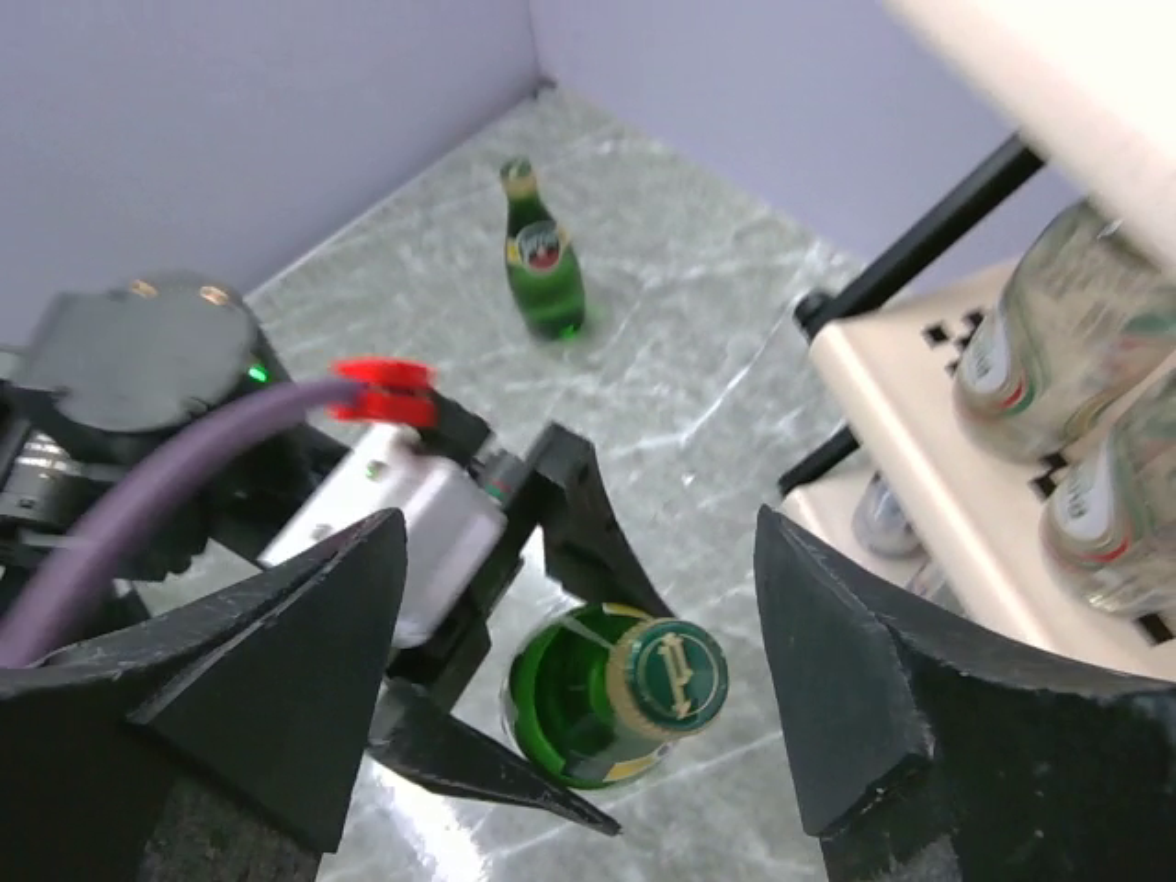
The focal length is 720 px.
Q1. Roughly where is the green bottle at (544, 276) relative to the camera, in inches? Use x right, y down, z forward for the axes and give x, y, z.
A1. [-1.9, -5.5, 24.8]

